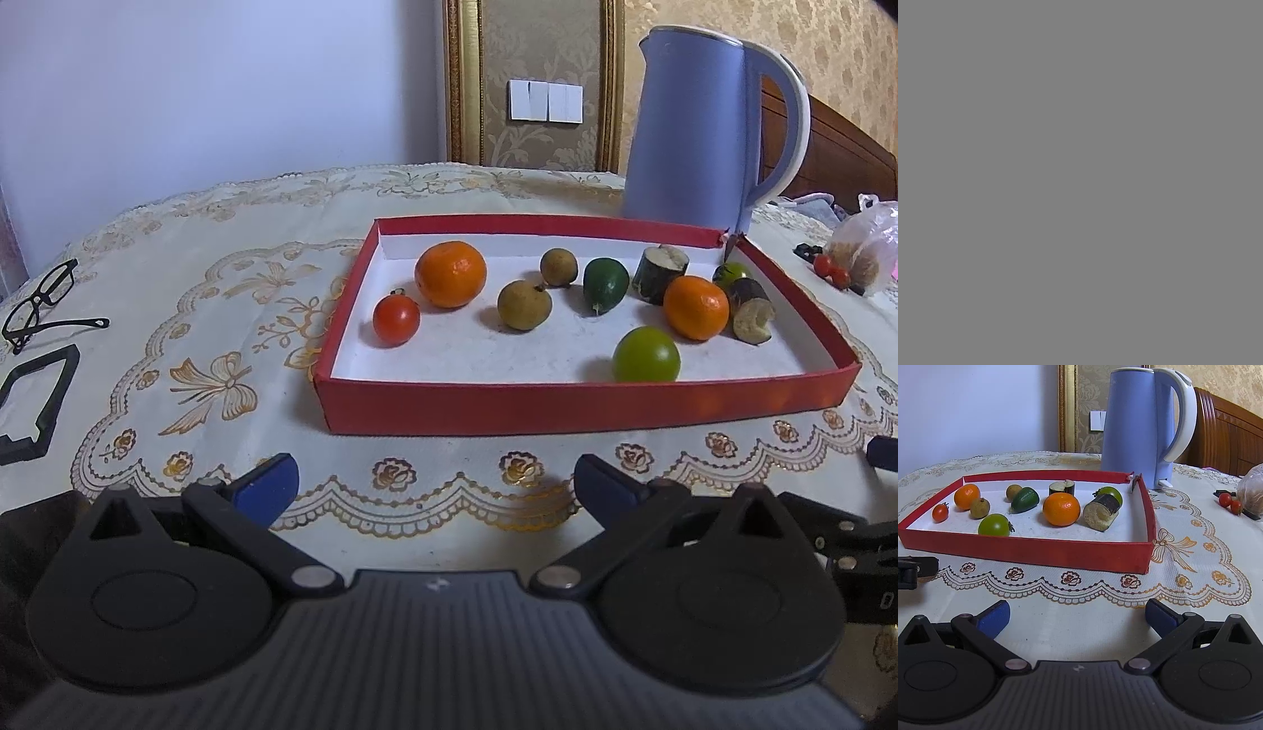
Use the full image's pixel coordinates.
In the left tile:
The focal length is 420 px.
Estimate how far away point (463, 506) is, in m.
0.154
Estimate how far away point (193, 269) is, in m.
0.339
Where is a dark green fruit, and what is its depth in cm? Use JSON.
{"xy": [604, 285], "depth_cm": 24.3}
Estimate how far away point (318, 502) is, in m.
0.156
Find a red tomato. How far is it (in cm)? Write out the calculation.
Position in the image: (395, 321)
Edge pixels: (377, 337), (414, 300)
Span in pixels = sqrt((414 - 377)**2 + (337 - 300)**2) = 52 px
True span ~ 2.9 cm
Distance = focal length * true span / span in pixels = 420 * 2.9 / 52 = 23.4 cm
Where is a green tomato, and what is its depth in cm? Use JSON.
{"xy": [645, 355], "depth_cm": 17.8}
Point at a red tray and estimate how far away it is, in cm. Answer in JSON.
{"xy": [561, 402], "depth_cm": 16.3}
